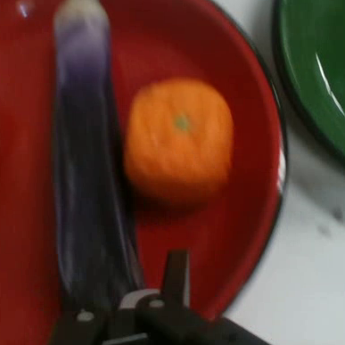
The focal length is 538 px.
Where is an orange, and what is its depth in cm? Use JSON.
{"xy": [180, 137], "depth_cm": 24.9}
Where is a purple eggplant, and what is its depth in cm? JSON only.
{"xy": [86, 178], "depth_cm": 25.7}
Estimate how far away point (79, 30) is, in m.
0.284
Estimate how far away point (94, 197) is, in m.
0.254
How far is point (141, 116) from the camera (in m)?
0.251
